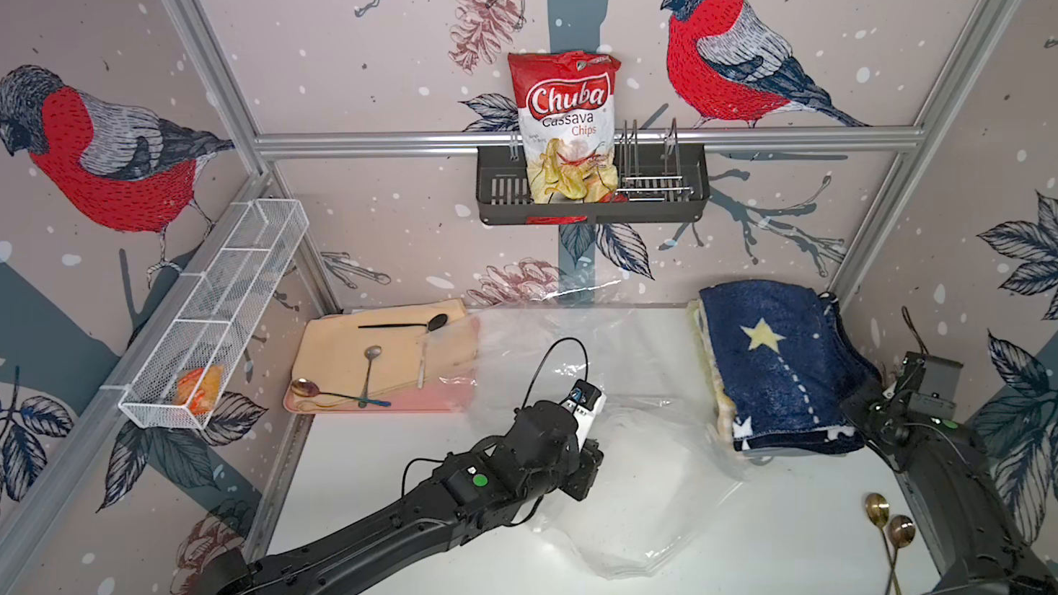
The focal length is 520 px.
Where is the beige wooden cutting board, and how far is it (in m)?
(419, 342), 1.167 m
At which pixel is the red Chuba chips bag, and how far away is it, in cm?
(566, 115), 83.2 cm
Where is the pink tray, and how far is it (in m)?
(416, 355), 1.146 m
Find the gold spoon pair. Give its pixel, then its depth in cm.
(876, 507), 89.9 cm
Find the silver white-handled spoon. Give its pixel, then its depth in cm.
(426, 334), 117.0 cm
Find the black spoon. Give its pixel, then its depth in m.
(436, 322), 1.206 m
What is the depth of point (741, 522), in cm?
90.2
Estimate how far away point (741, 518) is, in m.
0.910
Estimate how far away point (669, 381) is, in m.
1.092
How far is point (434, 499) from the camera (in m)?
0.533
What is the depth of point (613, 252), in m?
1.193
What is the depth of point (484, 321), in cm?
120.3
